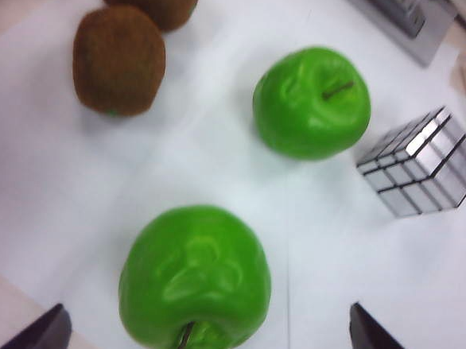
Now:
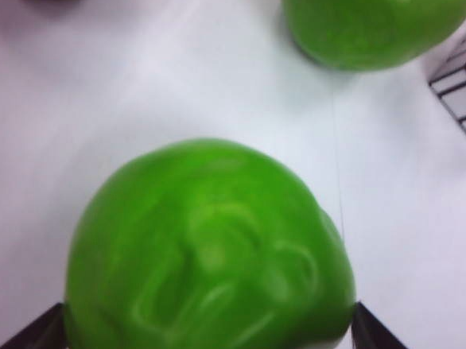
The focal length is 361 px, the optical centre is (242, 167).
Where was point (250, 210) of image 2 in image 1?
[214, 244]
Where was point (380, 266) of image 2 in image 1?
[313, 289]
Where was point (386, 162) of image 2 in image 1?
[322, 218]
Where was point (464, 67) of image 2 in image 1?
[374, 159]
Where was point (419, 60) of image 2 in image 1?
[349, 151]
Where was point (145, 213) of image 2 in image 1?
[166, 243]
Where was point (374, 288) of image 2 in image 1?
[308, 304]
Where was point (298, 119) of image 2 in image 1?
[263, 188]
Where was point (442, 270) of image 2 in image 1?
[359, 296]
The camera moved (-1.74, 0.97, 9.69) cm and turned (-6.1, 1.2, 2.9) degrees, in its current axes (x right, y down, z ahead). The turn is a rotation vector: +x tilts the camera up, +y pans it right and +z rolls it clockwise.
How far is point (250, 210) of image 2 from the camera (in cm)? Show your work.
In image 1: (214, 244)
Lens distortion: small
Without the rotation = (214, 244) rotated by (6.1, -1.2, -2.9) degrees = (210, 206)
Disparity in x = 210 - 250 = -40 px
Pixels from centre = 210 - 242 = -32 px
Depth = (focal length * move right - pixels from centre * move ahead) / disparity = (361 * (-1.74) - (-32) * 9.69) / (-40) = (-628.14 - (-310.08)) / (-40) = -318.06 / (-40) = 8.0 cm
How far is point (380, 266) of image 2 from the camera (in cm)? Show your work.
In image 1: (313, 289)
Lens distortion: small
Without the rotation = (313, 289) rotated by (6.1, -1.2, -2.9) degrees = (308, 244)
Disparity in x = 308 - 380 = -72 px
Pixels from centre = 308 - 242 = 66 px
Depth = (focal length * move right - pixels from centre * move ahead) / disparity = (361 * (-1.74) - 66 * 9.69) / (-72) = (-628.14 - 639.54) / (-72) = -1267.68 / (-72) = 17.6 cm
